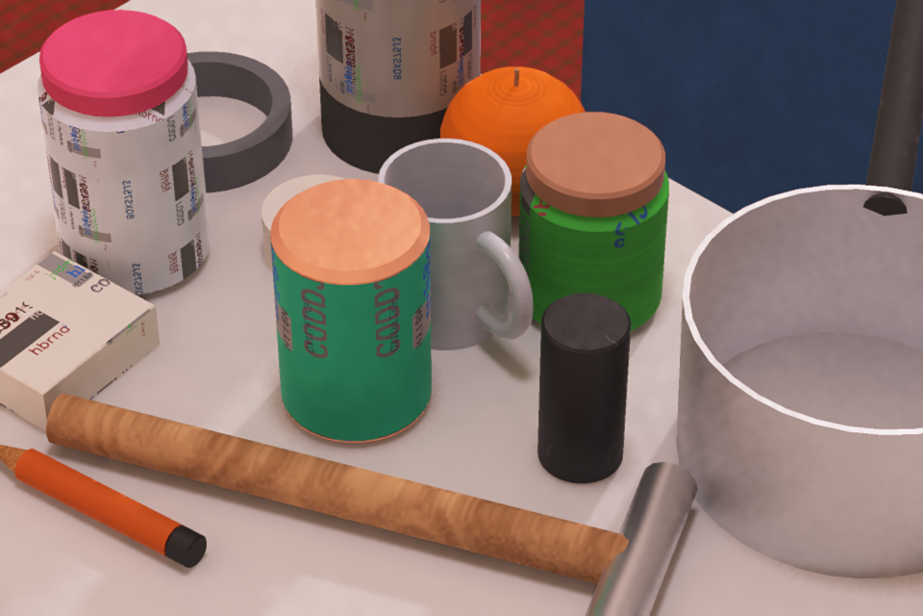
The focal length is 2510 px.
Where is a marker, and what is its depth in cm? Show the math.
Position in the image: (106, 505)
Opposite edges: (92, 518), (108, 487)
Size in pixels = sqrt((108 - 92)^2 + (518 - 487)^2) = 35 px
Actual size: about 1.6 cm
Depth = focal length * actual size / size in pixels = 2510 * 1.6 / 35 = 114.7 cm
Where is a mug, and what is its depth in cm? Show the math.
Position in the image: (465, 243)
Opposite edges: (432, 139), (494, 334)
Size in pixels = sqrt((494 - 432)^2 + (334 - 139)^2) = 205 px
Actual size: about 10.2 cm
Depth = focal length * actual size / size in pixels = 2510 * 10.2 / 205 = 124.9 cm
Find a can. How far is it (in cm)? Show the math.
Position in the image: (353, 309)
Opposite edges: (348, 179), (356, 441)
Size in pixels = sqrt((356 - 348)^2 + (441 - 179)^2) = 262 px
Actual size: about 12.6 cm
Depth = focal length * actual size / size in pixels = 2510 * 12.6 / 262 = 120.7 cm
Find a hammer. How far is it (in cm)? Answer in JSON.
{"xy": [405, 502], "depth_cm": 114.9}
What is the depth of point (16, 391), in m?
1.211
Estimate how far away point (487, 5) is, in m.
2.689
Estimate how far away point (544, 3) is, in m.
2.692
